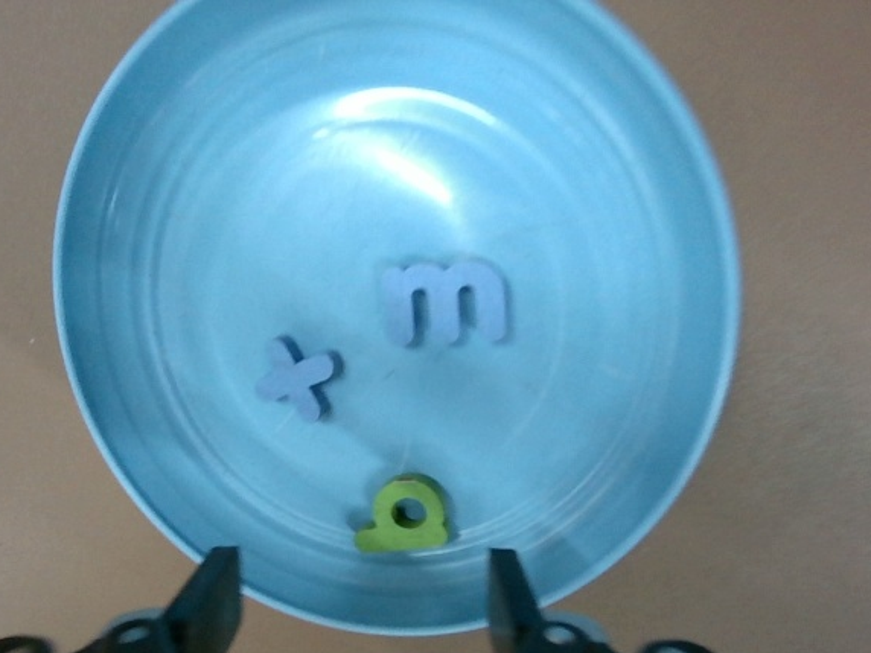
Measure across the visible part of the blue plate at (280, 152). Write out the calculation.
Actual span: about 19.6 cm
Opposite edges: (58, 317), (737, 317)
Span in pixels = 737 - 58 = 679 px
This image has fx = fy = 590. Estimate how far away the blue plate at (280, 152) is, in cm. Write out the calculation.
Distance = focal length * actual span / span in pixels = 590 * 19.6 / 679 = 17.0 cm
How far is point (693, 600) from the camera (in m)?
0.19
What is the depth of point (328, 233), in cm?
18.2
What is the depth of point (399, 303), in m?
0.18
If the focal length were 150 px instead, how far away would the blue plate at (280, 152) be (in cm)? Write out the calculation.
Distance = focal length * actual span / span in pixels = 150 * 19.6 / 679 = 4.3 cm
